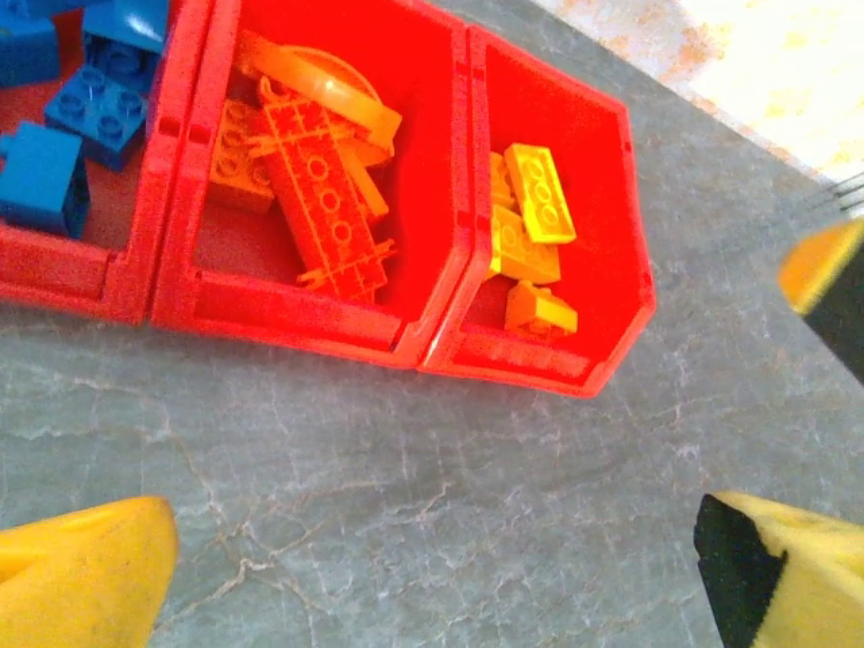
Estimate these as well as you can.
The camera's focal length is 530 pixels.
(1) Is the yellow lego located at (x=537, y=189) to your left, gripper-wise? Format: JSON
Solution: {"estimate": false}
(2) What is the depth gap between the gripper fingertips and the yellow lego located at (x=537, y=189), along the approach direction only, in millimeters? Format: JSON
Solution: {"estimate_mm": 267}
